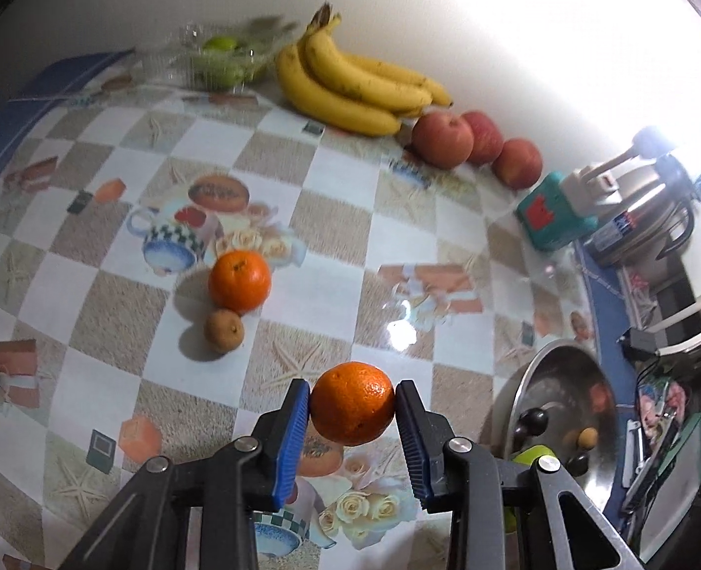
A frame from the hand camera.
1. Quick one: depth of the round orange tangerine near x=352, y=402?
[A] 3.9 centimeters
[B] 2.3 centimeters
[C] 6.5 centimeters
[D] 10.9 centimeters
D
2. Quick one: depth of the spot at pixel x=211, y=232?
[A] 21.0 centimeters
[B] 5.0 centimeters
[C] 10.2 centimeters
A
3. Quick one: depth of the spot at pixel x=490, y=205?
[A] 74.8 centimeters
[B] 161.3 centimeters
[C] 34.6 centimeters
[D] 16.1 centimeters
C
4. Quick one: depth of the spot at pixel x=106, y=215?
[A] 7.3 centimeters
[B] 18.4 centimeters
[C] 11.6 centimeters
B
